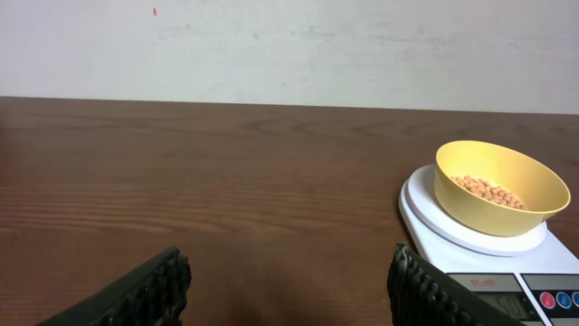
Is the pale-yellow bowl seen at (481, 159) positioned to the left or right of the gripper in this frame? right
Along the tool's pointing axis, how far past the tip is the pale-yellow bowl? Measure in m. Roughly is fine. 0.24 meters
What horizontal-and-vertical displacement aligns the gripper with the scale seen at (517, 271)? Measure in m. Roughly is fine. 0.21 meters to the right, 0.14 meters down
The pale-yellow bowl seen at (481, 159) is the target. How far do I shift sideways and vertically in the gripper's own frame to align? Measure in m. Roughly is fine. 0.22 meters to the right, 0.07 meters down
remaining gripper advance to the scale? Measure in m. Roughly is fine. 0.13 meters
